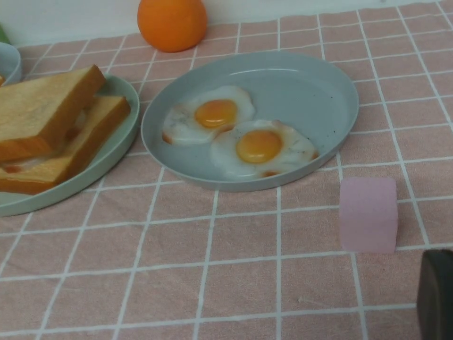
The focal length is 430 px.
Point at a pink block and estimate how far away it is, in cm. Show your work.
Pixel: (368, 194)
Edge pixels: (367, 252), (369, 177)
Size in pixels = √((369 - 367)² + (252 - 177)²) = 75 px
Real size ≈ 4.7 cm
Depth = focal length × real size / size in pixels = 430 × 4.7 / 75 = 26.9 cm
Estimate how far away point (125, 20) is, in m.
0.543
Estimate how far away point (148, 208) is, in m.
0.323
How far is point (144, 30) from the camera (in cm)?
48.1
